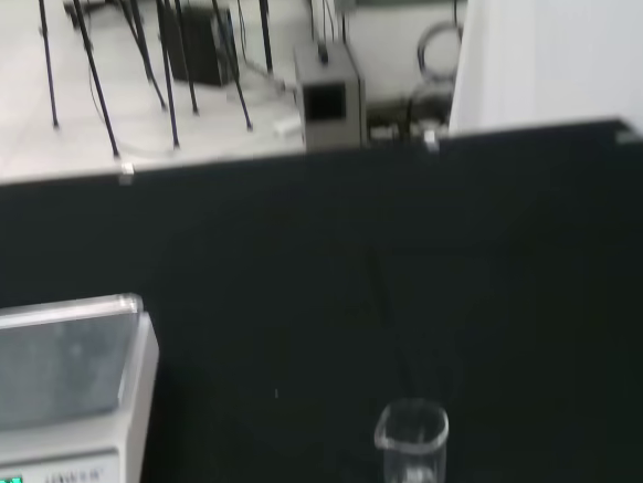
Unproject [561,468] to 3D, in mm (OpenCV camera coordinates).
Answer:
(205, 194, 581)

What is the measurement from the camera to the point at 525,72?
1.498m

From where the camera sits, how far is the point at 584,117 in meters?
1.278

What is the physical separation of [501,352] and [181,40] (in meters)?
2.760

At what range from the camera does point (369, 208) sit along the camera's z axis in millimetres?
948

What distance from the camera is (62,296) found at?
0.817 meters

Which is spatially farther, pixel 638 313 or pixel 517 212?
pixel 517 212

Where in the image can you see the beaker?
(412, 452)

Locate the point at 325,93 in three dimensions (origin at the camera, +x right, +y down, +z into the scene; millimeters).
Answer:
(13, -505, 2295)

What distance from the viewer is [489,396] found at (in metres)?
0.651

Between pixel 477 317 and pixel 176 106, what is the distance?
262.2cm

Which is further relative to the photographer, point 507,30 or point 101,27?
point 101,27

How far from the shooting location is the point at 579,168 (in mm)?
1008

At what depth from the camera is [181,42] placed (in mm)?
3126

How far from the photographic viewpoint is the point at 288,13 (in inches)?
164.55

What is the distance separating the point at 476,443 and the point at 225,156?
2222 millimetres

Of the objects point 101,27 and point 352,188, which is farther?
point 101,27

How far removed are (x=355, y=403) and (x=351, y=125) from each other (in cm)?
179.8
